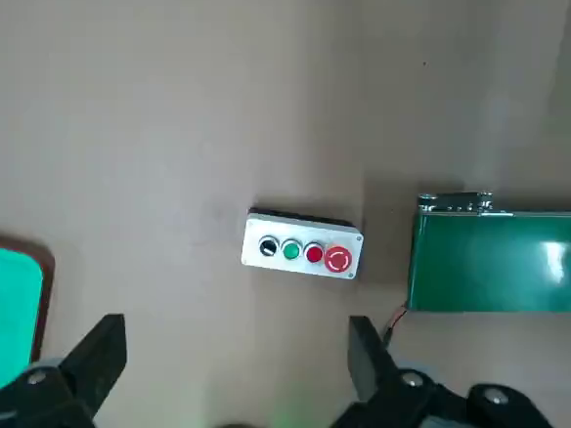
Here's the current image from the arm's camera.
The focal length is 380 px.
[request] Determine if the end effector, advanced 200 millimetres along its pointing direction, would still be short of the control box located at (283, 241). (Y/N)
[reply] Y
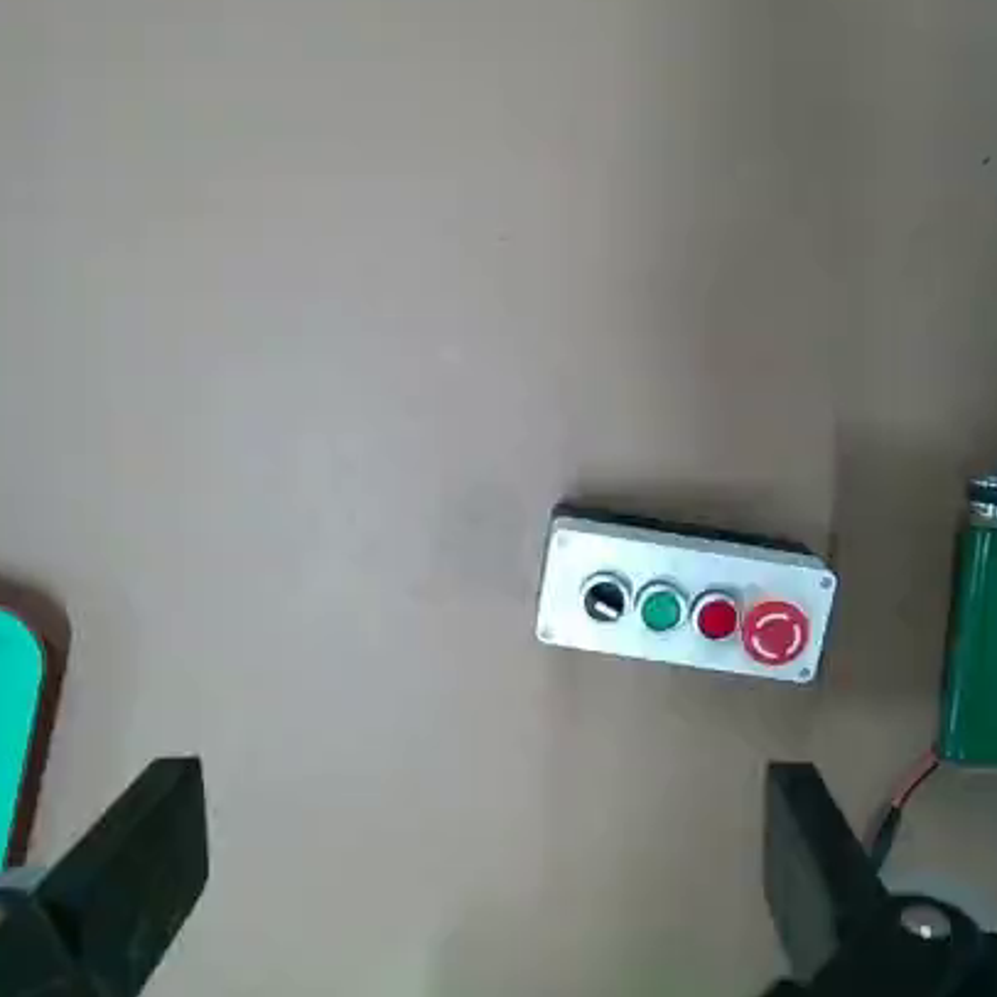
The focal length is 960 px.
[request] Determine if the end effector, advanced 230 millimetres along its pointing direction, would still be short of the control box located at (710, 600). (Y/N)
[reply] Y
